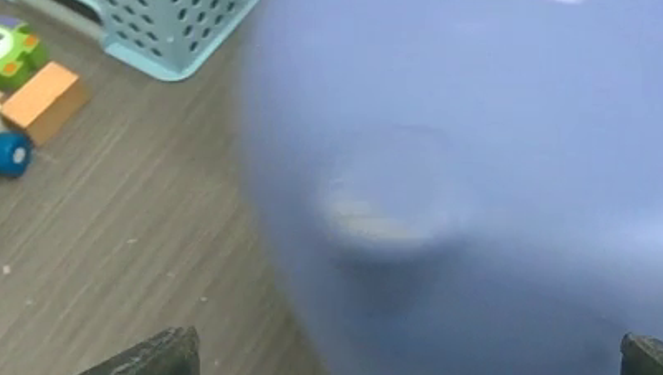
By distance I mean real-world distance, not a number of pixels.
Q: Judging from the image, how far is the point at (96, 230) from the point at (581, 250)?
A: 384 mm
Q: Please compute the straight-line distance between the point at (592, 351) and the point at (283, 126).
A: 97 mm
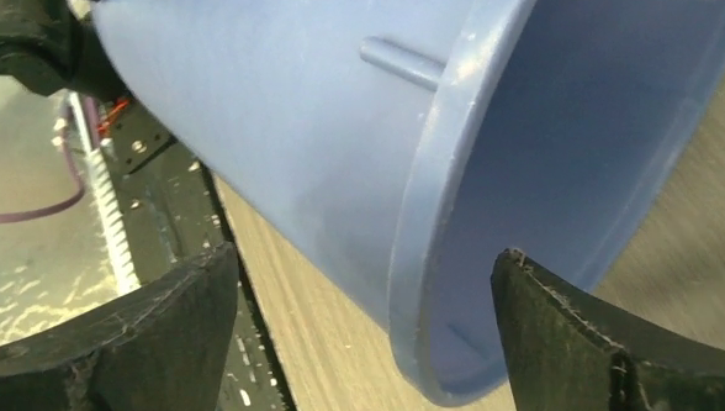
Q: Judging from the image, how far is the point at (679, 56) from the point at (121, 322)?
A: 285 mm
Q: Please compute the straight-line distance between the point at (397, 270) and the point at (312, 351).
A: 280 mm
